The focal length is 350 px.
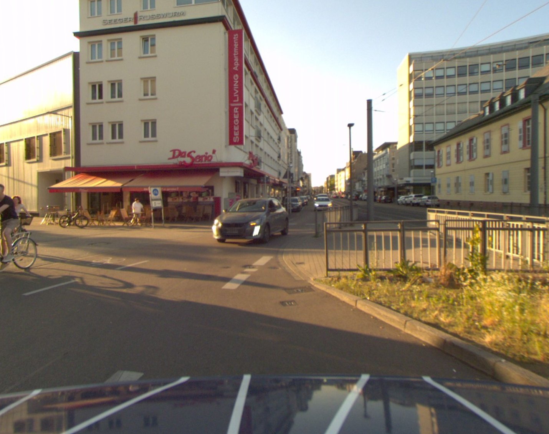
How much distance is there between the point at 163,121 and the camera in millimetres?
22303

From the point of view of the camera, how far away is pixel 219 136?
22.0 meters

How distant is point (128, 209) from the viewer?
75.5 feet

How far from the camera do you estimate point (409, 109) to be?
6654 centimetres

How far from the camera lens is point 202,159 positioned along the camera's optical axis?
20401 mm

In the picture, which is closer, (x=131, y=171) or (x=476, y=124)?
(x=131, y=171)

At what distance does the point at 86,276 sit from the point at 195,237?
663cm

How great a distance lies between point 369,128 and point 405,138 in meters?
56.8

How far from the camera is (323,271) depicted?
7.55m

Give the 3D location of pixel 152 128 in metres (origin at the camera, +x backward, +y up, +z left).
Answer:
(-22.78, 5.98, 8.33)

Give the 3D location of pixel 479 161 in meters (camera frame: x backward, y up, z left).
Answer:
(-39.16, 6.02, -21.79)

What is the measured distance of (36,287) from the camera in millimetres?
6387

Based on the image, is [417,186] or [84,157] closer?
[84,157]

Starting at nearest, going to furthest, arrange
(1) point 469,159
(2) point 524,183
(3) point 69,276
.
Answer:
(3) point 69,276 < (2) point 524,183 < (1) point 469,159

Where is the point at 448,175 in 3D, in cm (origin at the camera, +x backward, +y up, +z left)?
(-4828, 557, -2288)

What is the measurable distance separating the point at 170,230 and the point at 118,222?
692 centimetres

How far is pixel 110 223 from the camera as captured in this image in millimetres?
20898

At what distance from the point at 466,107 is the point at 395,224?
55.3 meters

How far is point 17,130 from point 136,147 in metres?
13.5

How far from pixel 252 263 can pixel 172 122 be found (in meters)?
16.7

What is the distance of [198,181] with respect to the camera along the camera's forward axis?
782 inches

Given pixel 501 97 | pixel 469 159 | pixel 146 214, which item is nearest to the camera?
pixel 146 214

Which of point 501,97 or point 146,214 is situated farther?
point 501,97
